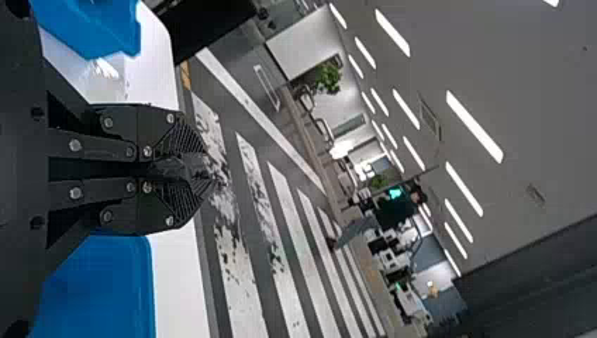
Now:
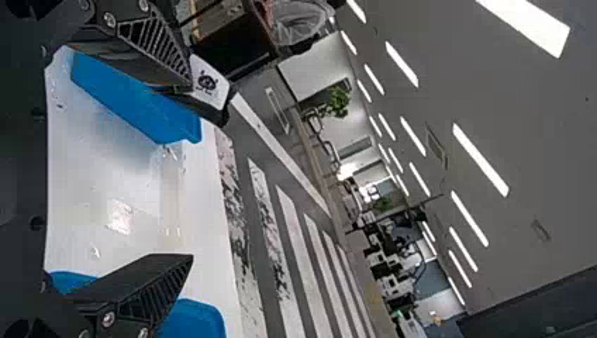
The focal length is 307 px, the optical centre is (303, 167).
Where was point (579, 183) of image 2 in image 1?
[574, 142]
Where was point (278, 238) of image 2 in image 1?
[270, 213]
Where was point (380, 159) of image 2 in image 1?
[375, 137]
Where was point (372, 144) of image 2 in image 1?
[365, 121]
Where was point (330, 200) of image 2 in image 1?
[324, 177]
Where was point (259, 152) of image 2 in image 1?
[250, 130]
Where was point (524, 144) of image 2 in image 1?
[519, 106]
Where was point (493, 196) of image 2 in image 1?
[488, 163]
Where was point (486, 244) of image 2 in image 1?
[481, 213]
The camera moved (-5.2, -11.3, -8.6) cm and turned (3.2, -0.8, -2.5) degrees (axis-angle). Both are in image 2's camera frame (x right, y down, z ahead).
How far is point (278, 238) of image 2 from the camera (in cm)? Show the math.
Same point in image 1: (270, 213)
Lens distortion: small
Without the rotation = (270, 213) rotated by (-3.2, 0.8, 2.5) degrees = (272, 229)
Shift in y = 229 - 238 = -9 px, too small to triangulate
Depth by eye ~ 322.2 cm
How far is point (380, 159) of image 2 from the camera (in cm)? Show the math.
Same point in image 1: (375, 137)
Lens distortion: small
Without the rotation = (375, 137) rotated by (-3.2, 0.8, 2.5) degrees = (380, 157)
Shift in y = 157 - 159 = -2 px, too small to triangulate
Depth by eye ~ 880.1 cm
